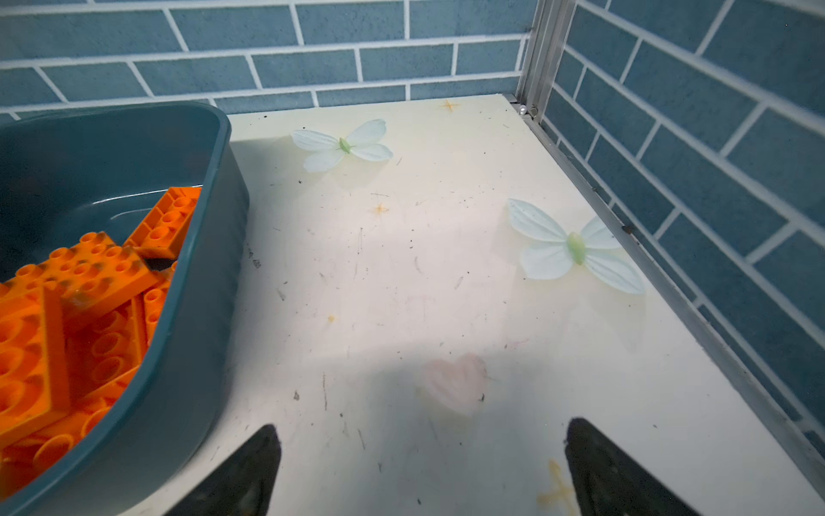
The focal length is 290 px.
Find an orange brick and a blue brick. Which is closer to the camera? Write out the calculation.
Orange brick: at (159, 235), depth ≈ 21.1 cm
Blue brick: at (331, 22), depth ≈ 33.1 cm
Comparison: 21.1 < 33.1
Closer: orange brick
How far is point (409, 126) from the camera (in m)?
0.335
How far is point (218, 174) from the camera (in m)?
0.168
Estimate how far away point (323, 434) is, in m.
0.148
